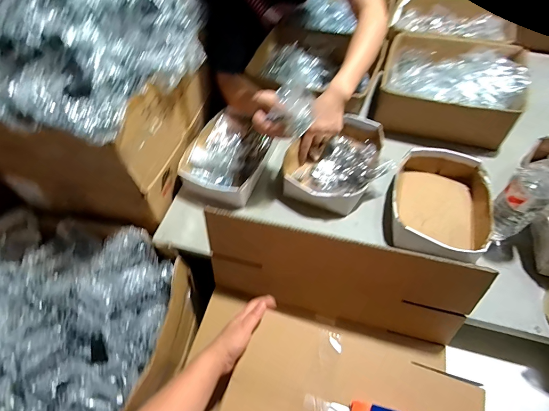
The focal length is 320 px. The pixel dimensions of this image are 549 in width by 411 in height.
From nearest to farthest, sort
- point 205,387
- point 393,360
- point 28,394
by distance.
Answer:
point 205,387 → point 393,360 → point 28,394

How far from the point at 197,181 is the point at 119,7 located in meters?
0.362

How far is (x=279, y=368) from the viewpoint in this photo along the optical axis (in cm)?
51.8

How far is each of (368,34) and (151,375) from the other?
83.9 cm

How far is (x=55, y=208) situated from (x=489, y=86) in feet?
3.525

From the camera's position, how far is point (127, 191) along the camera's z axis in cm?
66.6

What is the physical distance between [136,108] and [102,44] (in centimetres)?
11.1

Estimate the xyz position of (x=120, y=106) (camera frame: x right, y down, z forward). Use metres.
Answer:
(-0.257, -0.166, 0.539)

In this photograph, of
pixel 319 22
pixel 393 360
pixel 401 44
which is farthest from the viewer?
pixel 319 22

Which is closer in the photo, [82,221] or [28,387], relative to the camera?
[28,387]

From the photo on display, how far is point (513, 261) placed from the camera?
2.104 feet

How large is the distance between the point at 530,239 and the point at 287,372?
53.9 centimetres

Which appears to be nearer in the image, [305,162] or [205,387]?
[205,387]

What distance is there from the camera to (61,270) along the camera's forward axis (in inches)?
27.99

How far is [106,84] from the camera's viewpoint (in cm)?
53.0

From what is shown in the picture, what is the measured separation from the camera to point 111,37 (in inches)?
21.89

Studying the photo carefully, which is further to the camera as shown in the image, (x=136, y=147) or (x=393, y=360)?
(x=136, y=147)

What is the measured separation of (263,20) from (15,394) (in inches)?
39.09

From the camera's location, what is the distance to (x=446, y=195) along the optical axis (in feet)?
2.384

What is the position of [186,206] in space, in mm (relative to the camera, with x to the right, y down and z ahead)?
(-196, 3, 719)

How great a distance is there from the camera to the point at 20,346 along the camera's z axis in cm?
62.3

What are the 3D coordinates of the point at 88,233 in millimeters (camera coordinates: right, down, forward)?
(-432, 65, 749)

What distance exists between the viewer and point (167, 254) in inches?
26.95
